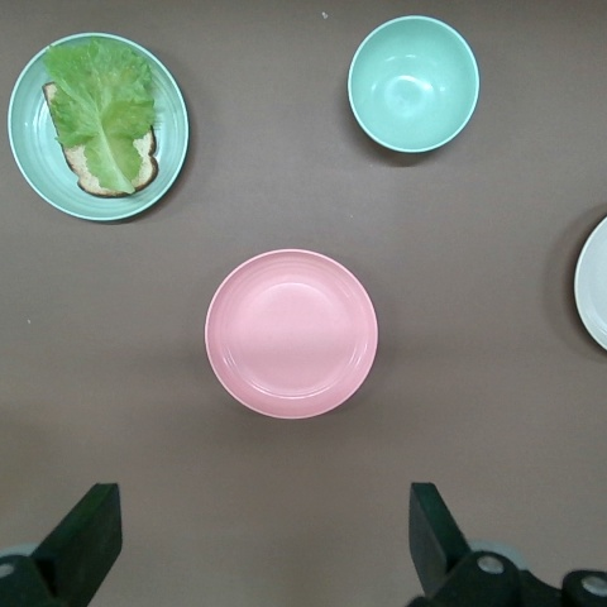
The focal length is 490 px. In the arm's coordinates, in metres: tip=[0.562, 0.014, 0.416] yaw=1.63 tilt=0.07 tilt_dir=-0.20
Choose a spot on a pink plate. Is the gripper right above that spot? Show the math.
Pink plate: pixel (291, 325)
Spot straight below the gripper: (295, 306)
Error right in the picture ≈ -0.005 m
Error up in the picture ≈ -0.023 m
Picture right, in the arm's axes = (cos(yaw), sin(yaw)) = (cos(1.63), sin(1.63)) = (-0.059, 0.998)
Picture up, in the arm's axes = (-sin(yaw), cos(yaw)) = (-0.998, -0.059)
Move = error right × picture right + error up × picture up = -0.005 × (-0.059, 0.998) + (-0.023) × (-0.998, -0.059) = (0.023, -0.004) m
Target = tip + move = (0.562, 0.014) + (0.023, -0.004) = (0.585, 0.010) m
Distance to move = √(0.023² + (-0.004)²) = 0.023 m
Lined up (within 0.02 m)? 0.023 ≥ 0.02, so no
